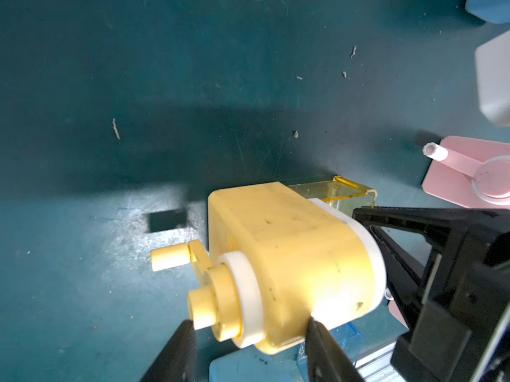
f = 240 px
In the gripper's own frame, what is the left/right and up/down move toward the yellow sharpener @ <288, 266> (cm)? Right by 1.3cm, then up by 2.7cm.
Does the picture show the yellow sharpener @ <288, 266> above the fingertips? Yes.
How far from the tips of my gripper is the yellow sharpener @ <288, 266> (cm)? 3.1cm.
